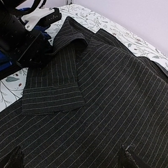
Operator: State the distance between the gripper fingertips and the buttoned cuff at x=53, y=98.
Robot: The fingertips are 174 mm from the buttoned cuff at x=53, y=98.
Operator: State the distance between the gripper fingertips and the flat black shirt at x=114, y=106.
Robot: The fingertips are 196 mm from the flat black shirt at x=114, y=106.
